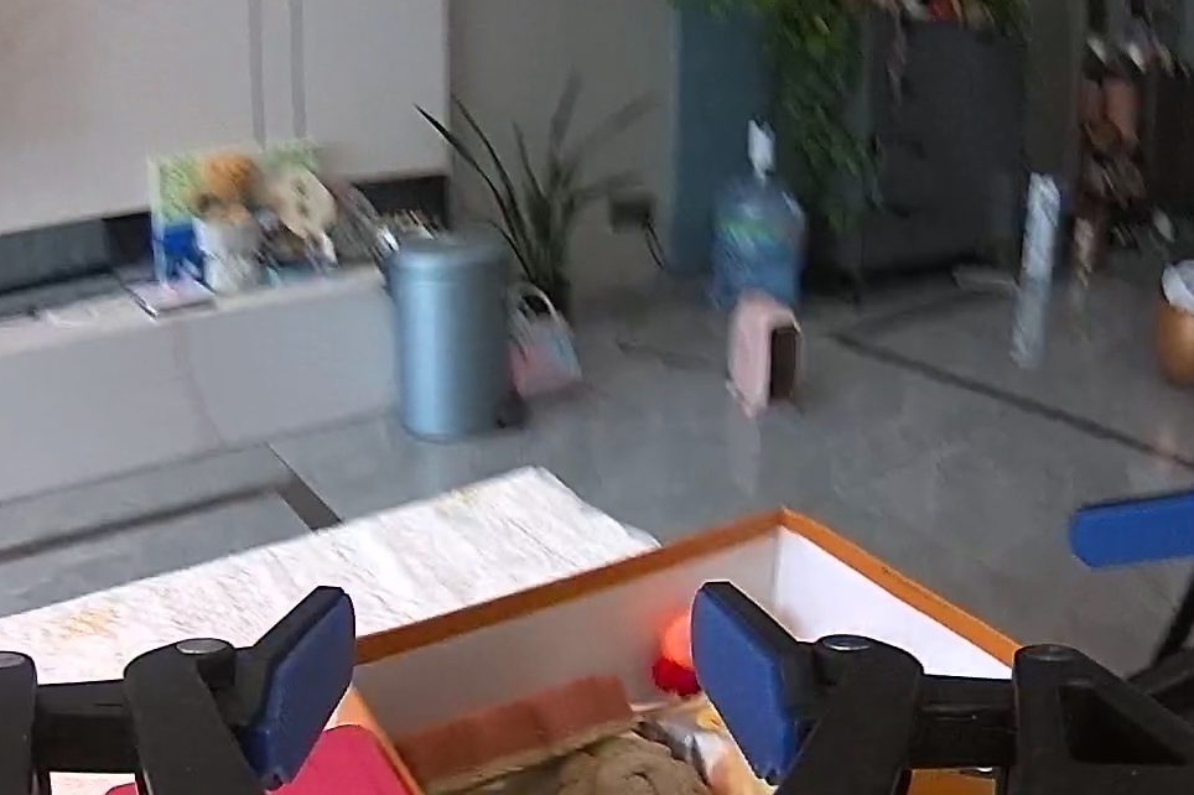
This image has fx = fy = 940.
If someone blew on the marble console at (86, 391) from the side facing away from the middle of the photo, which way would it drift in the image, right or left?
Answer:
right
Stitching this image onto the right end of a panorama, would the marble console sit nearer the stitch line than the far edge?
Answer:
yes
